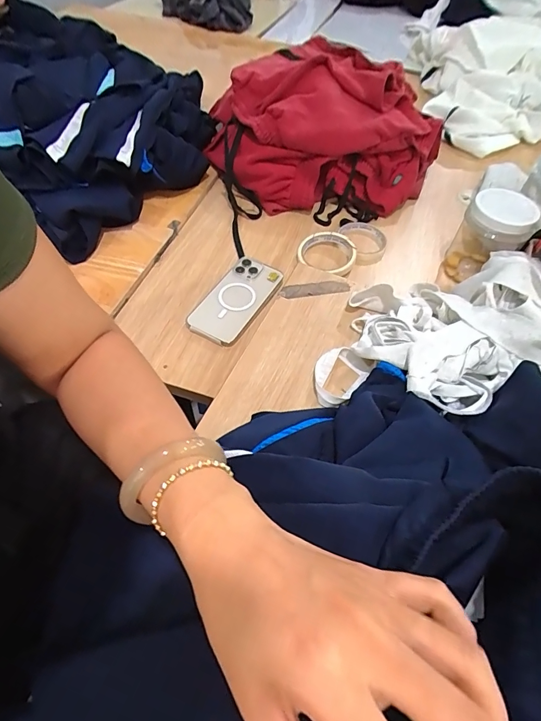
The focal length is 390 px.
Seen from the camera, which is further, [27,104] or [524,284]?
[27,104]

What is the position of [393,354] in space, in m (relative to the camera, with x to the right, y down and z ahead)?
(0.138, -0.007, 0.437)

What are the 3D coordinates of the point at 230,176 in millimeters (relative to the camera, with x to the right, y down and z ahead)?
(-72, -337, 722)

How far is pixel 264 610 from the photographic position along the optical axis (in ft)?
0.54

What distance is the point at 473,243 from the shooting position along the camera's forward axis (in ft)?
2.27

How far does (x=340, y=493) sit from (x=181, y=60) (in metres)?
1.41

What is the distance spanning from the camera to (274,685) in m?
0.15

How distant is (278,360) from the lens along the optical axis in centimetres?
48.3

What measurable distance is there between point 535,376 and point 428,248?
1.286ft

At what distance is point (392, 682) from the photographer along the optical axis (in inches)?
5.64

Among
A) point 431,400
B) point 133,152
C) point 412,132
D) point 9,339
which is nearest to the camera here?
point 9,339

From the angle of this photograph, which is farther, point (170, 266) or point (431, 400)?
point (170, 266)

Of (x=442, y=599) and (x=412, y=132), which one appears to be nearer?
(x=442, y=599)

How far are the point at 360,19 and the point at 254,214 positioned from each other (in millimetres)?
1259

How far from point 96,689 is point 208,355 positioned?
1.207ft

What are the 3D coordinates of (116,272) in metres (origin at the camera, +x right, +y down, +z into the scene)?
(-0.230, -0.132, 0.594)

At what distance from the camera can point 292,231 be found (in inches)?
27.20

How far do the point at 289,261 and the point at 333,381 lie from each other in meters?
0.25

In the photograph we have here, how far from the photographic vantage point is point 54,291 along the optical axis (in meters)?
0.29

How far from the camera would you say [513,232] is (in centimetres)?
54.7

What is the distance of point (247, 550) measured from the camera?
0.620 ft

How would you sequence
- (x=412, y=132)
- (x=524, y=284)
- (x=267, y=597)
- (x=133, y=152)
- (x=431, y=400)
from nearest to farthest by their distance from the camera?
(x=267, y=597), (x=431, y=400), (x=524, y=284), (x=133, y=152), (x=412, y=132)

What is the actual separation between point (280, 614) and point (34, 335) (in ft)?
0.80
